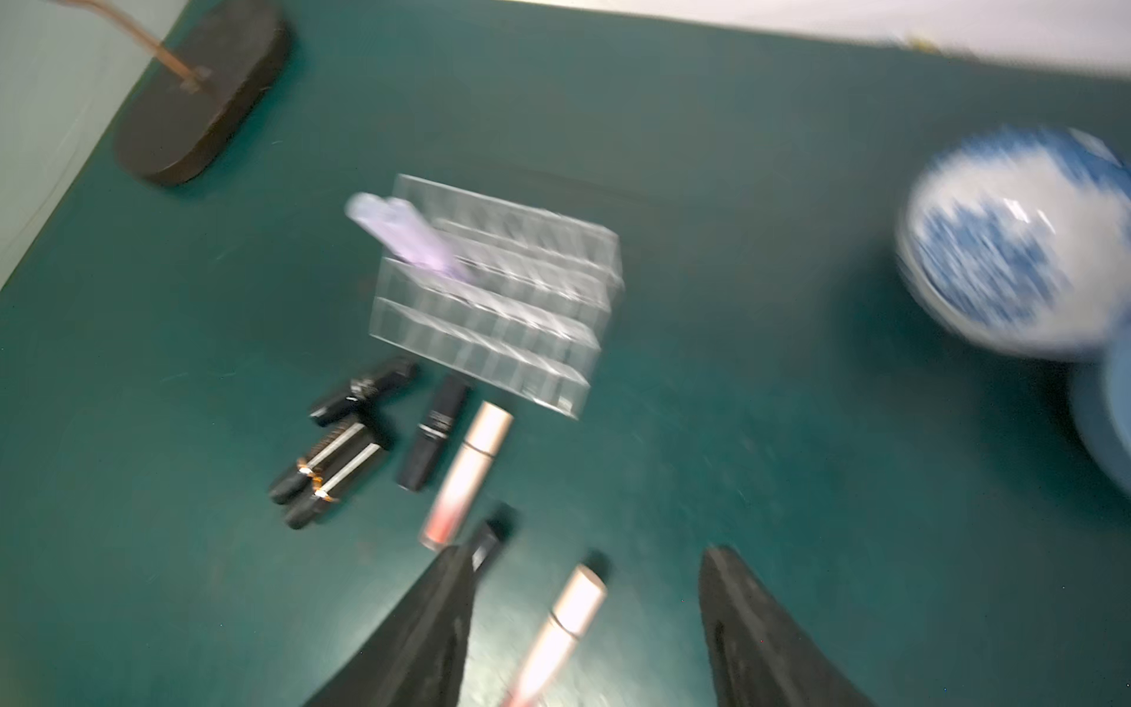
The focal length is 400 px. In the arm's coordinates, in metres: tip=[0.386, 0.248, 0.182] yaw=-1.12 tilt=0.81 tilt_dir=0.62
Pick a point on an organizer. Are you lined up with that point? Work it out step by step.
Organizer: at (516, 325)
Where the gripper would land if lowered vertically: (624, 521)
Offset right in the image ≈ -0.076 m
Offset up in the image ≈ 0.126 m
Image right, in the arm's axes = (cos(yaw), sin(yaw)) = (cos(-1.12), sin(-1.12)) = (0.436, -0.900)
Image up, in the arm's axes = (-sin(yaw), cos(yaw)) = (0.900, 0.436)
Move = offset right * image right + offset up * image up = -0.076 * (0.436, -0.900) + 0.126 * (0.900, 0.436) = (0.080, 0.123) m
Goal = tip + move = (0.386, 0.248) + (0.080, 0.123) = (0.466, 0.371) m
Length of the move = sqrt(0.080^2 + 0.123^2) = 0.147 m
Lined up (within 0.02 m)? 0.147 >= 0.02, so no
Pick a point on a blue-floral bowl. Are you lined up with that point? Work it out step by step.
Blue-floral bowl: at (1015, 224)
Where the gripper would land if lowered vertically: (624, 521)
Offset right in the image ≈ 0.235 m
Offset up in the image ≈ 0.156 m
Image right, in the arm's axes = (cos(yaw), sin(yaw)) = (cos(-1.12), sin(-1.12)) = (0.436, -0.900)
Image up, in the arm's axes = (-sin(yaw), cos(yaw)) = (0.900, 0.436)
Move = offset right * image right + offset up * image up = 0.235 * (0.436, -0.900) + 0.156 * (0.900, 0.436) = (0.243, -0.143) m
Goal = tip + move = (0.386, 0.248) + (0.243, -0.143) = (0.629, 0.105) m
Length of the move = sqrt(0.243^2 + (-0.143)^2) = 0.282 m
Lined up (within 0.02 m)? 0.282 >= 0.02, so no
